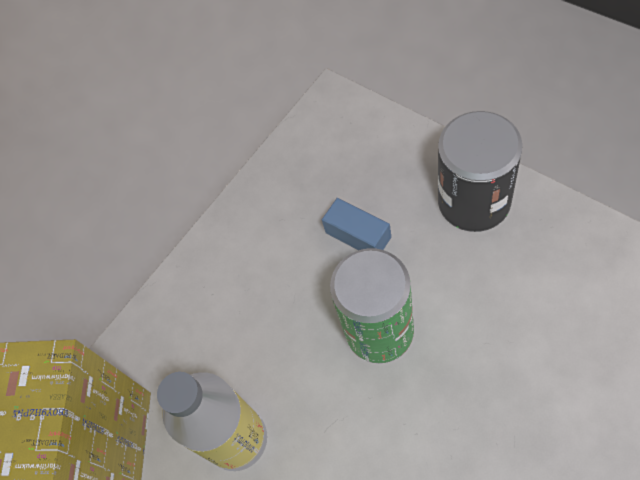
**For my depth test, please say which of the can near (374, 304) and the block near (356, 226) is the farther object.**
The block

**the depth at the bottle near (211, 420)?**
Approximately 535 mm

**Which one is farther, camera-wise: the point at (453, 334) or the point at (206, 126)?**
The point at (206, 126)

**Is the point at (301, 103) more in the foreground than the point at (367, 228)? True or false?**
False

**What's the 3D distance the block near (356, 226) to the bottle near (211, 420)?**
Approximately 256 mm

